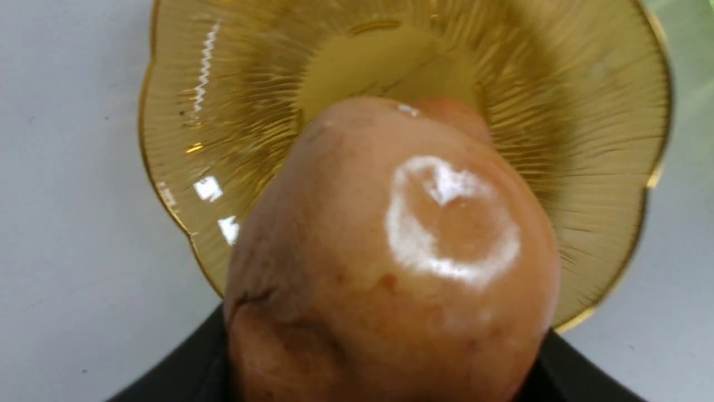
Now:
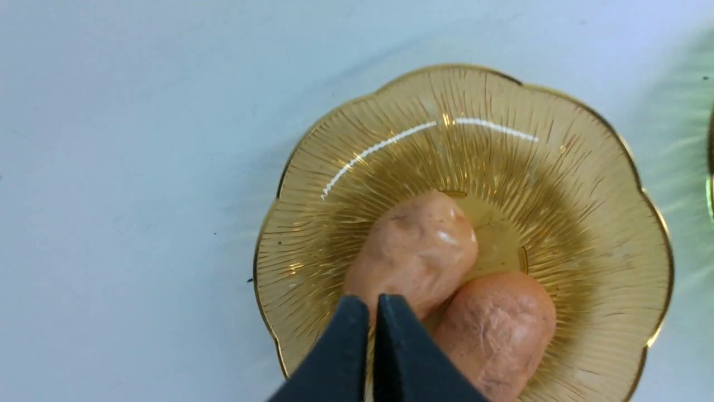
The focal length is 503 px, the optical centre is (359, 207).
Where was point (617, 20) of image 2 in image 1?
out of view
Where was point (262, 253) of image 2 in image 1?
[152, 130]
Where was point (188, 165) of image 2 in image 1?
[60, 33]
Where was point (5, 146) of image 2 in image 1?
out of view
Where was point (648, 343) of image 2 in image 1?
[649, 183]
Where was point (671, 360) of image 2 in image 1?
[679, 207]
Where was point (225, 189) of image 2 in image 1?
[108, 58]
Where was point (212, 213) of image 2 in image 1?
[100, 90]
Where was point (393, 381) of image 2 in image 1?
on the gripper
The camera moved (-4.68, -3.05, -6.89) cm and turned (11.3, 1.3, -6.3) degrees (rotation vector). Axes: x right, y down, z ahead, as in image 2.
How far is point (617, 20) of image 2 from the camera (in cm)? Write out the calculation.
Same point in image 1: out of view, so can't triangulate
Depth ~ 33.8 cm
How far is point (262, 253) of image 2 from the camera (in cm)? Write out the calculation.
Same point in image 1: (152, 130)
Lens distortion: small
With the camera's turn undone = (152, 130) rotated by (-11.3, -1.3, 6.3) degrees = (146, 207)
Disparity in x = 146 - 262 = -116 px
Pixels from centre = 146 - 359 = -213 px
Depth = (focal length * move right - pixels from centre * move ahead) / disparity = (503 * (-4.68) - (-213) * (-6.89)) / (-116) = (-2354.04 - 1467.57) / (-116) = -3821.61 / (-116) = 32.9 cm
